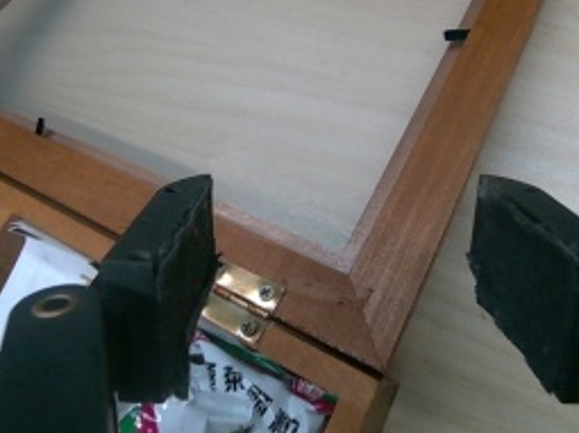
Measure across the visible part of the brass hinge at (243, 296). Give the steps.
Real size ~ 1.6 cm
Endpoints: (226, 331), (255, 274)
Apparent size = sqrt((255 - 226)**2 + (331 - 274)**2) = 64 px
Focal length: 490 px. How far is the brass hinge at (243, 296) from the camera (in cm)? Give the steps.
Distance from the camera = focal length * real size / apparent size = 490 * 1.6 / 64 = 12.2 cm
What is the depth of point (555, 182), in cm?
16.8
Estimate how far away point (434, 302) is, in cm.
16.4
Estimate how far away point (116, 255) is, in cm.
7.0
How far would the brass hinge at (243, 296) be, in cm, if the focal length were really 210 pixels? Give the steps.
Distance from the camera = focal length * real size / apparent size = 210 * 1.6 / 64 = 5.2 cm
